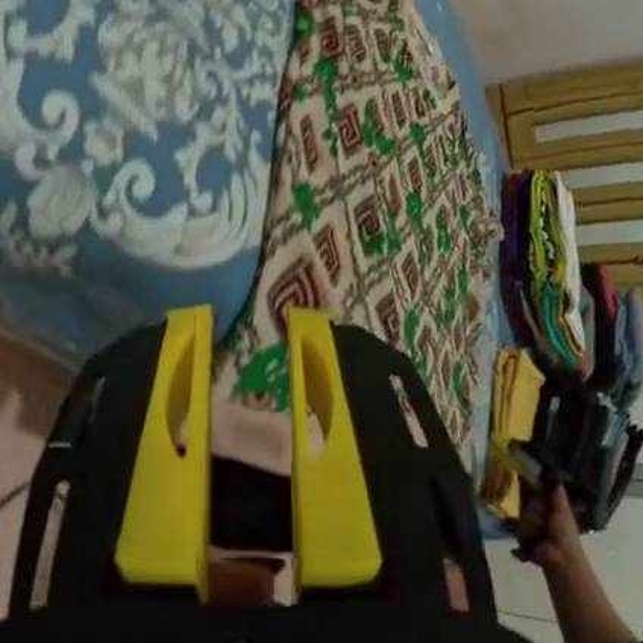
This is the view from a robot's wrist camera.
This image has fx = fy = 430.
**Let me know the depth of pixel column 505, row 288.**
Approximately 100.8 cm

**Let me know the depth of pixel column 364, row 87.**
Approximately 43.2 cm

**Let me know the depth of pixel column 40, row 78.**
Approximately 14.9 cm

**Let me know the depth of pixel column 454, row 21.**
Approximately 88.2 cm

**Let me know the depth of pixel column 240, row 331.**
Approximately 25.8 cm

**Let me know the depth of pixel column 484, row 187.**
Approximately 92.7 cm

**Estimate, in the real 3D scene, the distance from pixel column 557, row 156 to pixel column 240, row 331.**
Approximately 255.8 cm

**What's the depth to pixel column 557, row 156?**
Approximately 217.2 cm

